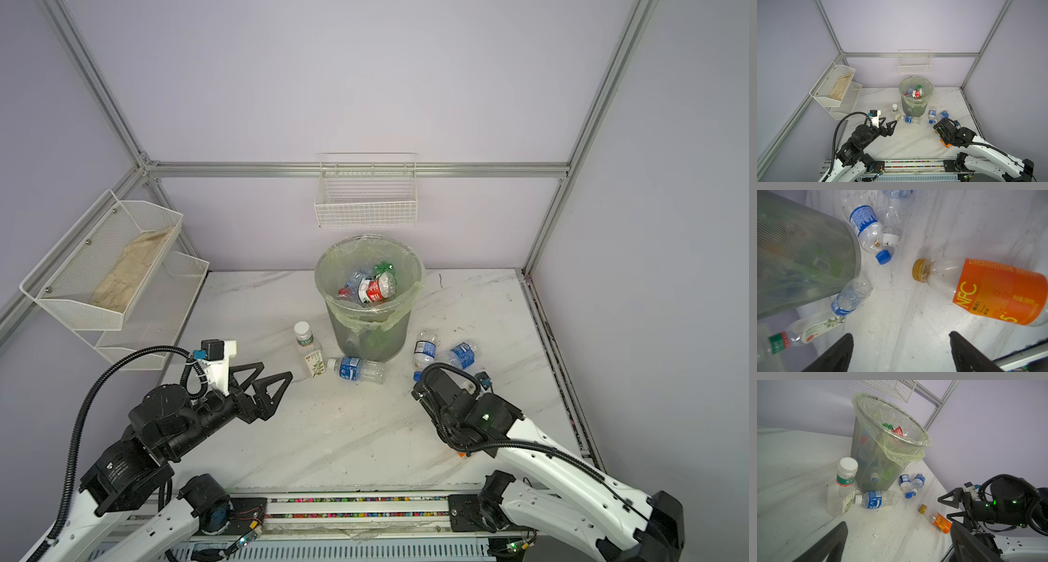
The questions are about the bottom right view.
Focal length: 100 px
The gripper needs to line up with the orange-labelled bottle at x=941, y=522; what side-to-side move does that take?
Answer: Approximately 19.2 cm right.
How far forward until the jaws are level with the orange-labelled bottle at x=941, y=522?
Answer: That'd be 25.0 cm.
